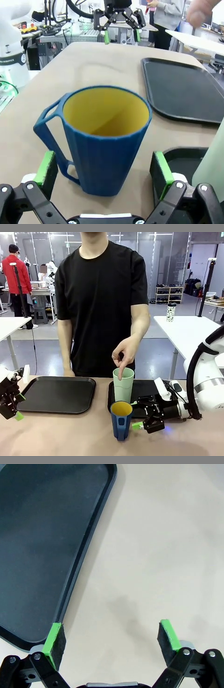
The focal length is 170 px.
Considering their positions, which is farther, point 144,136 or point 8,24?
point 8,24

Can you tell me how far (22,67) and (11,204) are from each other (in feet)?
2.154

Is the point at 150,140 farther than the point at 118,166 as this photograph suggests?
Yes

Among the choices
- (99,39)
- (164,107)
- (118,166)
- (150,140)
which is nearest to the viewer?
(118,166)

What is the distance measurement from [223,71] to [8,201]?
377.8 centimetres

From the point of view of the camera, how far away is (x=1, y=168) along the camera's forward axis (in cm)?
20.4

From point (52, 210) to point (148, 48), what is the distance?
30.85 inches

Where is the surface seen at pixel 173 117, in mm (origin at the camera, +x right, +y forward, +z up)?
(122, 320, -11)

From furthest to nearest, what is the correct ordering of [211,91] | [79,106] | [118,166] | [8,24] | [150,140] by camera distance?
[8,24], [211,91], [150,140], [79,106], [118,166]

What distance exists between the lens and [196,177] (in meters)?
0.198

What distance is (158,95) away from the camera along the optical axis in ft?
1.298

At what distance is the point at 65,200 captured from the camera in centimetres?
18.2

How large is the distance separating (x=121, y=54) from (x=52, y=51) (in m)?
1.463

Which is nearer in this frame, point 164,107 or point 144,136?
point 144,136

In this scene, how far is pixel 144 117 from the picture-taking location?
0.154 m

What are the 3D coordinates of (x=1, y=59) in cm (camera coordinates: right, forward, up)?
(-43.6, 54.6, 21.5)

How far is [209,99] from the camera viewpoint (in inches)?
16.05

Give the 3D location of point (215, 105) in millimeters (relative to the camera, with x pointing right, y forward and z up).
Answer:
(270, 382, 18)

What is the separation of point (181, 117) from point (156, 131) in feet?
0.219

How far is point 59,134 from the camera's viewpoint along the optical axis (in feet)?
0.899

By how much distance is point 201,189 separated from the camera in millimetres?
84

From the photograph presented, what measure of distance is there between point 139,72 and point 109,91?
35.1 centimetres

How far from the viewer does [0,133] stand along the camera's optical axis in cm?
25.9
